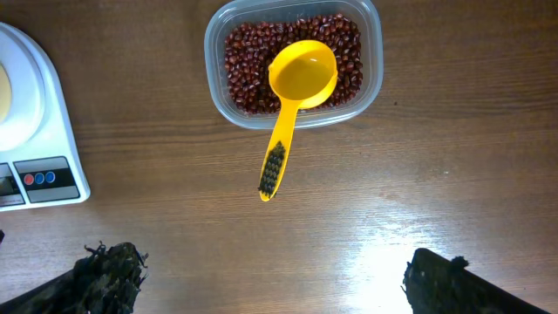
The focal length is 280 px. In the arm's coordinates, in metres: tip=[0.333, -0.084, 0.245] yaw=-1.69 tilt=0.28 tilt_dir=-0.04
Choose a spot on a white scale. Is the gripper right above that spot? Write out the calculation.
White scale: pixel (44, 181)
Spot straight below the gripper: (281, 170)
Gap right in the picture ~ -0.295 m
Gap up in the picture ~ -0.036 m
Picture right, in the arm's axes = (cos(yaw), sin(yaw)) = (cos(-1.69), sin(-1.69)) = (-0.119, -0.993)
Picture up, in the arm's axes = (-sin(yaw), cos(yaw)) = (0.993, -0.119)
Move = gap right * picture right + gap up * picture up = -0.295 * (-0.119, -0.993) + (-0.036) * (0.993, -0.119) = (-0.001, 0.297) m
New position = tip + move = (0.333, -0.084) + (-0.001, 0.297) = (0.332, 0.213) m
Distance to move = sqrt((-0.001)**2 + 0.297**2) = 0.297 m
Lined up (within 0.02 m)? 0.297 >= 0.02, so no
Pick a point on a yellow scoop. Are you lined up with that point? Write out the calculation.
Yellow scoop: pixel (302, 68)
Spot straight below the gripper: (281, 170)
Gap right in the picture ~ 0.020 m
Gap up in the picture ~ 0.093 m
Picture right, in the arm's axes = (cos(yaw), sin(yaw)) = (cos(-1.69), sin(-1.69)) = (-0.119, -0.993)
Picture up, in the arm's axes = (-sin(yaw), cos(yaw)) = (0.993, -0.119)
Move = gap right * picture right + gap up * picture up = 0.020 * (-0.119, -0.993) + 0.093 * (0.993, -0.119) = (0.090, -0.031) m
New position = tip + move = (0.333, -0.084) + (0.090, -0.031) = (0.423, -0.115) m
Distance to move = sqrt(0.090**2 + (-0.031)**2) = 0.095 m
Lined up (within 0.02 m)? 0.095 >= 0.02, so no
